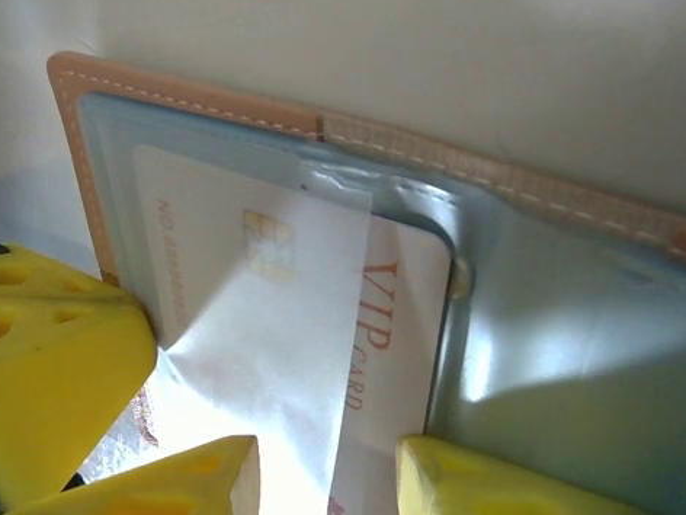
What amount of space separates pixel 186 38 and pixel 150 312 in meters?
0.06

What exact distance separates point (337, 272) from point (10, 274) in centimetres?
7.6

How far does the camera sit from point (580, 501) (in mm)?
69

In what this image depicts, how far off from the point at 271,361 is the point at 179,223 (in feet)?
0.09

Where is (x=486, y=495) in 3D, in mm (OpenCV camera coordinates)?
(18, 29, 71)

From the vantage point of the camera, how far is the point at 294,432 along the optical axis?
0.343 ft

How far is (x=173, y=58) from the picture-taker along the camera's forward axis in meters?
0.09

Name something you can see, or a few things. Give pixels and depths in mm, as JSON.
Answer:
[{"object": "protruding white plastic credit card", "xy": [393, 332], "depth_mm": 80}]

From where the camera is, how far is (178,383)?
12.4 cm

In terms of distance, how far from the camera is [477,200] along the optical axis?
0.07 meters

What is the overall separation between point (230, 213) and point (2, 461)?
55 millimetres

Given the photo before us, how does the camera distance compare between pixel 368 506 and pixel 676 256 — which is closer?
pixel 676 256

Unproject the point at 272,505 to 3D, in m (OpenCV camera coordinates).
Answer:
(-0.015, 0.054, 0.123)

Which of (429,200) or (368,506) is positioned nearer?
(429,200)

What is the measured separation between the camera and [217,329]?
0.344ft

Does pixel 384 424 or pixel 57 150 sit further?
pixel 57 150

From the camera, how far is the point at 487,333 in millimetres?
72

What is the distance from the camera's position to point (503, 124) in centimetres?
6.3
